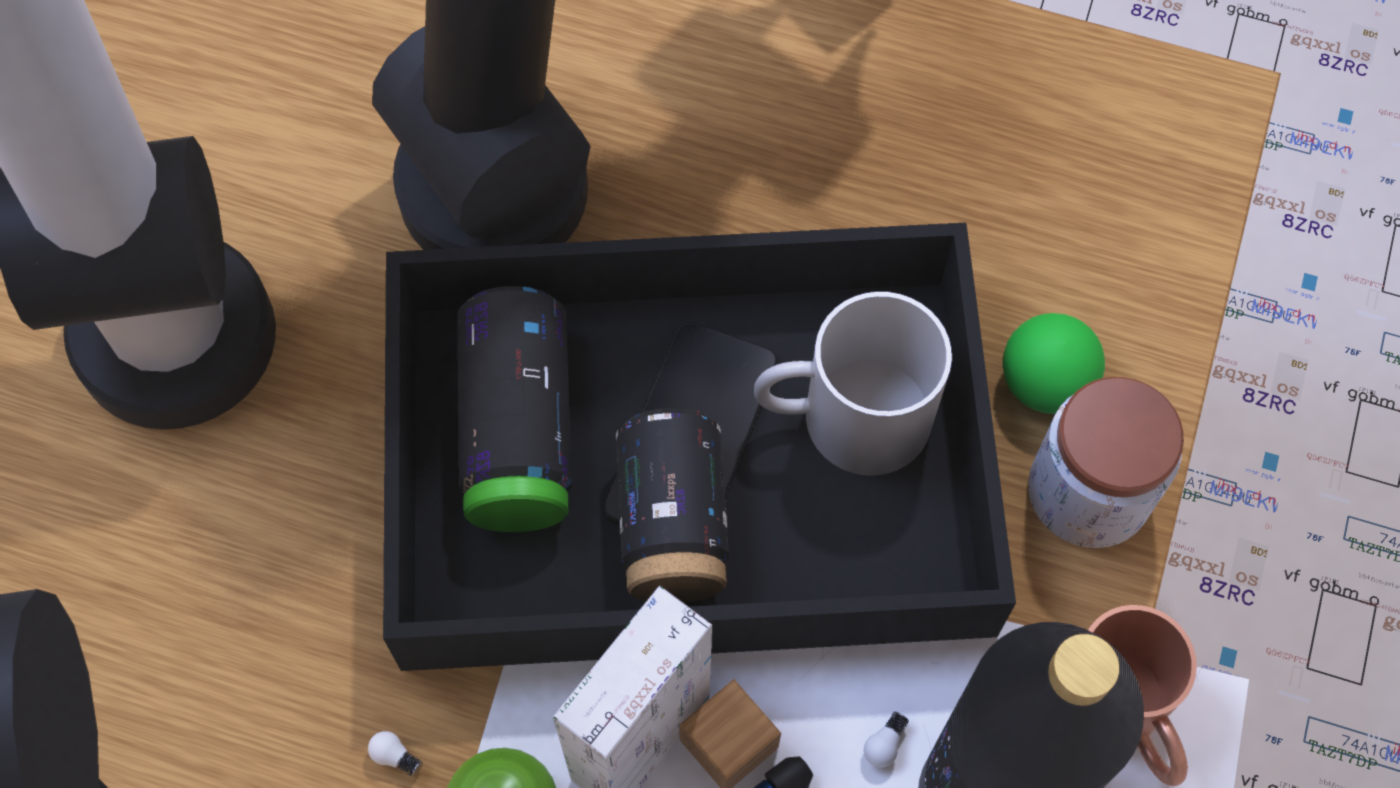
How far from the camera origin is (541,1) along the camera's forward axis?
109.8 cm

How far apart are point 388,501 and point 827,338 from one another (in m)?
0.29

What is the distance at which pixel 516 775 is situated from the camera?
110.0 centimetres

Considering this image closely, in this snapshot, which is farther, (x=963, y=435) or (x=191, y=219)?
(x=963, y=435)

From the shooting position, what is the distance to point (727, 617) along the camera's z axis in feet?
3.69

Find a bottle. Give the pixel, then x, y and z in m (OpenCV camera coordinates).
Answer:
[1041, 715], at (0.164, 0.154, 0.899)

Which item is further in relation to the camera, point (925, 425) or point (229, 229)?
point (229, 229)

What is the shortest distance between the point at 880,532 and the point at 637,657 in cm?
25.9

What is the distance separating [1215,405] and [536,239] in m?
1.02

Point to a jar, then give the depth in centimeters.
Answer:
(1106, 462), 113.4 centimeters

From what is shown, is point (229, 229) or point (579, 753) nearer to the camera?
point (579, 753)

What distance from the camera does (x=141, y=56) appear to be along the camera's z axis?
1369 mm

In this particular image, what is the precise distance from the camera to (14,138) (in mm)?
995

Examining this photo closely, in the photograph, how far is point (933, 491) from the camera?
1.23 metres

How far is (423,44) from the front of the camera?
1209 mm

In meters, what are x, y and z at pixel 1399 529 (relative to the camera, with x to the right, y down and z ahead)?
(0.738, 0.143, 1.976)

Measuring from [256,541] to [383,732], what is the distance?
16.1 cm

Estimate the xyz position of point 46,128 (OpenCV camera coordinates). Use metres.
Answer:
(-0.345, -0.140, 0.990)

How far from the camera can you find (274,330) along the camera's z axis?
4.180ft
